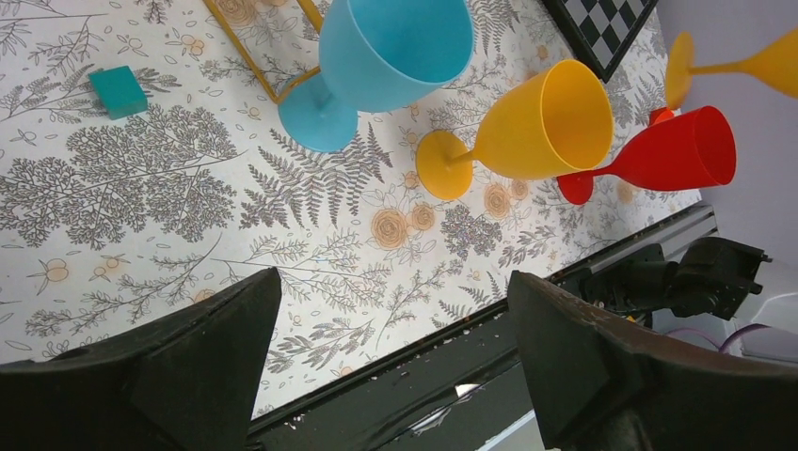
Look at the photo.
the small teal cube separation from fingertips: 25.7 cm
